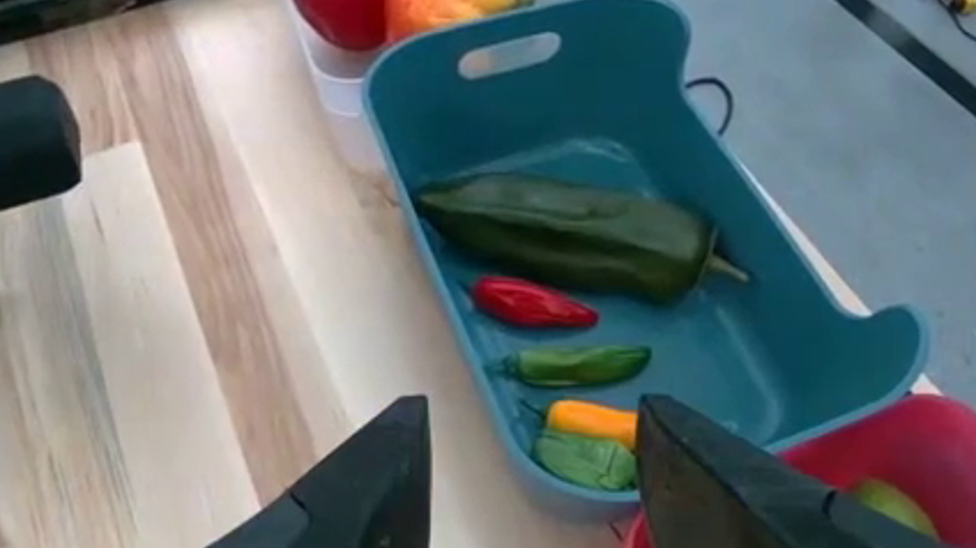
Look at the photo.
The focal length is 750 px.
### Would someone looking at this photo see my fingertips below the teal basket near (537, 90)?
Yes.

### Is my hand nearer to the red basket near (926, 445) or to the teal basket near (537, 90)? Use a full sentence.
Between the red basket near (926, 445) and the teal basket near (537, 90), my fingertips are closest to the red basket.

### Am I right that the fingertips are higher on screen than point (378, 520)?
Yes.

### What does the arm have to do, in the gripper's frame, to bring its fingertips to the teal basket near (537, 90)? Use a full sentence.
Measured from the fingertips in the gripper's own frame, the teal basket near (537, 90) lies 2.2 cm right, 2.6 cm up and 26.4 cm forward.

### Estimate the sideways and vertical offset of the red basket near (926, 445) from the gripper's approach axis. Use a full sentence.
The in-plane displacement from the gripper axis to the red basket near (926, 445) amounts to 14.3 cm right and 7.6 cm down.

